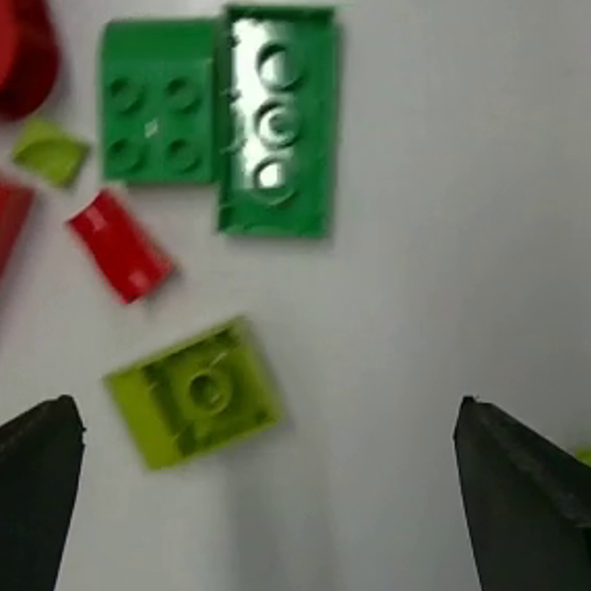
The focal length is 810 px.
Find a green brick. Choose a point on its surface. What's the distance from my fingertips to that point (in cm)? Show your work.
Where the fingertips would meet: pixel (264, 422), depth ≈ 14.9 cm
Green brick: pixel (203, 393), depth ≈ 23.5 cm
Forward = object depth − fingertip depth = 23.5 − 14.9 = 8.6 cm
Right of the fingertips ≈ -2.2 cm
Down from the fingertips ≈ 0.2 cm
Straight-line distance = √(forward² + right² + down²) = √(8.6² + (-2.2)² + 0.2²) = 8.9 cm
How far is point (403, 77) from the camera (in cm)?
23.3
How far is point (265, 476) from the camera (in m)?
0.252
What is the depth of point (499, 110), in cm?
23.2
